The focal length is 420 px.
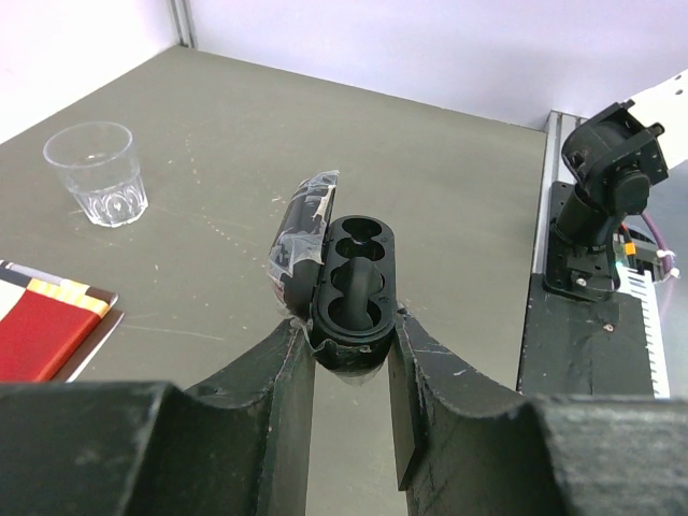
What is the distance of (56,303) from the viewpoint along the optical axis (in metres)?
0.388

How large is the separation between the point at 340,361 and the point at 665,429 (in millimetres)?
87

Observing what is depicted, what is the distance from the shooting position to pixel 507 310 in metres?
0.429

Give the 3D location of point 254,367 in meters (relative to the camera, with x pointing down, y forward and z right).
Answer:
(0.023, 0.088, -0.020)

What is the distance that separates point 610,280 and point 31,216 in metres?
0.649

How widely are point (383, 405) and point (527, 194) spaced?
0.362 meters

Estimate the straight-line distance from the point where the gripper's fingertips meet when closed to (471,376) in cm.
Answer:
7.1

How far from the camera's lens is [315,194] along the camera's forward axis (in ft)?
0.414

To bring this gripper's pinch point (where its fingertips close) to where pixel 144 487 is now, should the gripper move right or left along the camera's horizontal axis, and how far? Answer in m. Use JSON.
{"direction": "left", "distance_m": 0.019}

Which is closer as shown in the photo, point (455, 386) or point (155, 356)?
point (455, 386)

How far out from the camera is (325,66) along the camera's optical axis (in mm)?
786

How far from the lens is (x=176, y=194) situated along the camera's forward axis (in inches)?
20.40

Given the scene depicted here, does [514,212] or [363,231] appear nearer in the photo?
[363,231]

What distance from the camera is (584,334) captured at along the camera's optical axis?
408mm

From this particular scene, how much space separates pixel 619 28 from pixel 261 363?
74.7 cm

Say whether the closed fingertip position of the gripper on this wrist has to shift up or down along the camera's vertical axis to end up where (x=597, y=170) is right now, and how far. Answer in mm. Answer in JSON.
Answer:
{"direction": "up", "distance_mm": 102}

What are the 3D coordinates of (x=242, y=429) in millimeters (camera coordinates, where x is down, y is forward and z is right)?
(23, 55, -14)

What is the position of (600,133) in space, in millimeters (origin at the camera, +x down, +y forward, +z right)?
(-120, 399, 241)

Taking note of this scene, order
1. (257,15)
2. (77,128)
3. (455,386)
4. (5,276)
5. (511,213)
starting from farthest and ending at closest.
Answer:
(257,15), (511,213), (77,128), (5,276), (455,386)

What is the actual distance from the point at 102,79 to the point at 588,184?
74.5 centimetres

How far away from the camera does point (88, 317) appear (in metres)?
0.377

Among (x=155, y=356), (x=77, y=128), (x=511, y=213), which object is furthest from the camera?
(x=511, y=213)

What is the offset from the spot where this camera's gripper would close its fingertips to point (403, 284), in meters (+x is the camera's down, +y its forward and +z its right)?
(0.008, 0.294, 0.056)

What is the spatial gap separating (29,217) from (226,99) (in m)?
0.339

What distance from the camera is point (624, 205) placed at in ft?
1.325

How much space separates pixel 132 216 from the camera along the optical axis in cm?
48.0

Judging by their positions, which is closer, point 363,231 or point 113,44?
point 363,231
